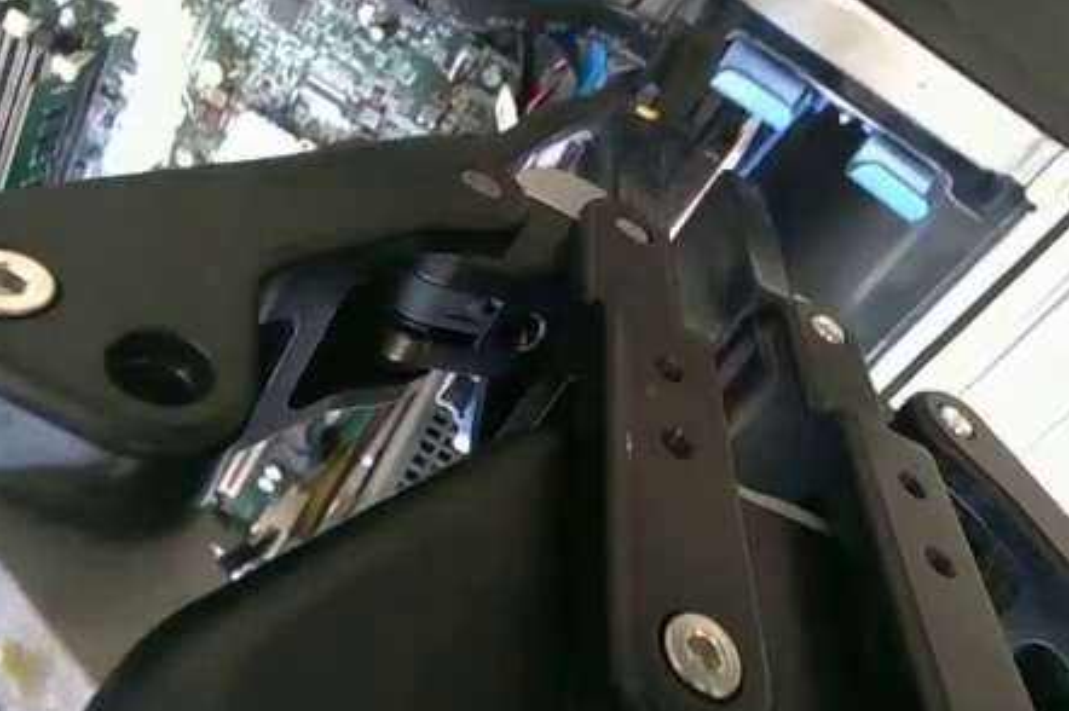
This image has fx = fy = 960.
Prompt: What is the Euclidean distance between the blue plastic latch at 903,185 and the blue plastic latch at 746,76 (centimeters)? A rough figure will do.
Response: The blue plastic latch at 746,76 lies at a distance from the blue plastic latch at 903,185 of about 4 centimetres.

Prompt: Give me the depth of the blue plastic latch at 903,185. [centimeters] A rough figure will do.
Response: Along the camera's viewing axis, the blue plastic latch at 903,185 is 18 centimetres out.

